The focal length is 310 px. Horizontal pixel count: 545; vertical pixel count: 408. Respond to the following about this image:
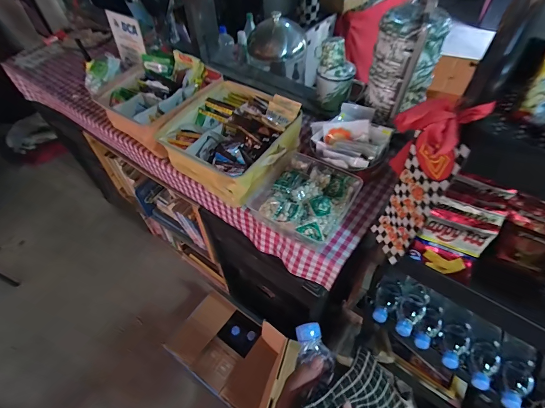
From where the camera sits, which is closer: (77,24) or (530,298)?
(530,298)

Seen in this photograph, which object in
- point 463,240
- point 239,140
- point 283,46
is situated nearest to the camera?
point 463,240

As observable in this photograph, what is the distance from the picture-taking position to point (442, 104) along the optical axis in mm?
387

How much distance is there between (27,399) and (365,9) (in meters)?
2.777

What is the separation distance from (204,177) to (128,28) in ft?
2.053

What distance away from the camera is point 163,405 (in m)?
1.328

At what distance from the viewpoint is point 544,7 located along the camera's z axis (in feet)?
1.547

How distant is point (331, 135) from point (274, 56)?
554mm

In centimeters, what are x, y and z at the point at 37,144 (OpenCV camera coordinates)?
(-168.8, -42.6, 219.5)

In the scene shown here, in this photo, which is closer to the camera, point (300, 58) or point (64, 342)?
point (300, 58)

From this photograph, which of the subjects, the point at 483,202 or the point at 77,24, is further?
the point at 77,24

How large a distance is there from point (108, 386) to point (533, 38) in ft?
5.819

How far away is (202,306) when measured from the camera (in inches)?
47.53

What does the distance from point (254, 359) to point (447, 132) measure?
1.015 m

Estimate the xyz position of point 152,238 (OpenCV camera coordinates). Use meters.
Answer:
(-0.724, 0.209, 1.848)

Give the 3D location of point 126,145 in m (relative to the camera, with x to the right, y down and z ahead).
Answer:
(-0.454, -0.182, 0.948)

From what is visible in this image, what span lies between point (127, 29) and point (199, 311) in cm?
104.1

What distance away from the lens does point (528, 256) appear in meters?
0.609

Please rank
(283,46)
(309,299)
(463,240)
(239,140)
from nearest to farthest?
(463,240), (239,140), (309,299), (283,46)

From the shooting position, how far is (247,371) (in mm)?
1085

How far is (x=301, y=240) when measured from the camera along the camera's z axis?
25.61 inches

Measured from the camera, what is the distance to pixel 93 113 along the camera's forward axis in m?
1.095

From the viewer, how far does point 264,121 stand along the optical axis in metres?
0.756
